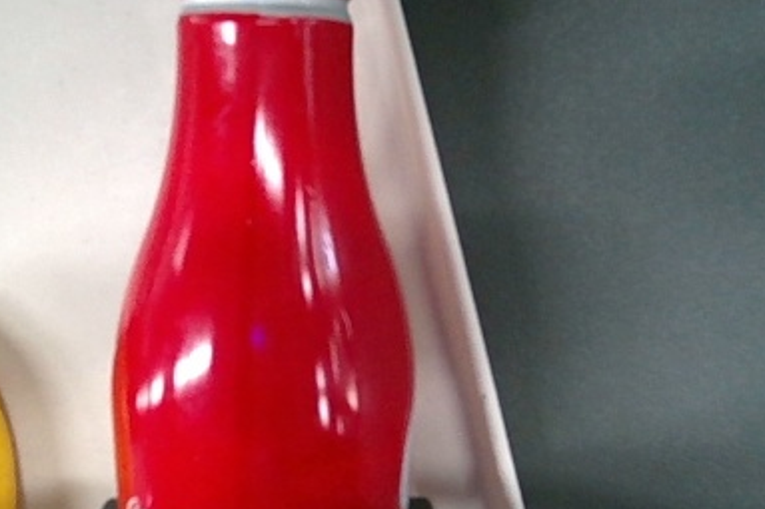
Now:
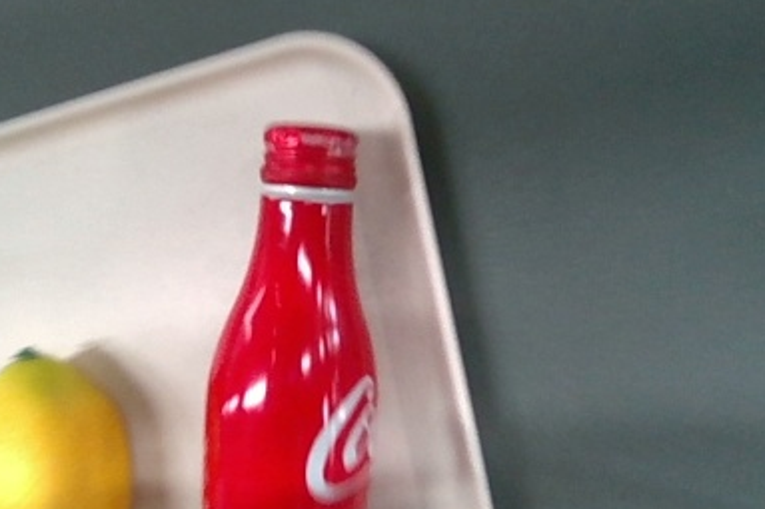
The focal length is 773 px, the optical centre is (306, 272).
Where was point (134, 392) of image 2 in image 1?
[11, 350]
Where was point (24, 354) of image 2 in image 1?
out of view
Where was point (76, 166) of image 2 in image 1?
out of view
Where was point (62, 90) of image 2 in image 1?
out of view
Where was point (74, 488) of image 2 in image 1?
out of view
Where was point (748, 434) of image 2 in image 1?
out of view
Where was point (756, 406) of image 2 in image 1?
out of view
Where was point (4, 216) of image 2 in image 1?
out of view
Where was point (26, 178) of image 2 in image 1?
out of view
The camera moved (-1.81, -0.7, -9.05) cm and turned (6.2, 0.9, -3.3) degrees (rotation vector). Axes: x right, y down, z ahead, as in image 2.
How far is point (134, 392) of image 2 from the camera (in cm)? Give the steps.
Same point in image 1: (11, 350)
Lens distortion: small
Corrected for the turn = (11, 350) rotated by (-6.2, -0.9, 3.3) degrees = (-14, 418)
Disparity in x = -14 - 134 = -148 px
Pixels from centre = -14 - 306 = -320 px
Depth = (focal length * move right - pixels from centre * move ahead) / disparity = (773 * (-1.81) - (-320) * (-9.05)) / (-148) = (-1399.13 - 2896) / (-148) = -4295.13 / (-148) = 29.0 cm
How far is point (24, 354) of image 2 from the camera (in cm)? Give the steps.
Same point in image 1: out of view, so can't triangulate
Depth by eye ≈ 26.8 cm
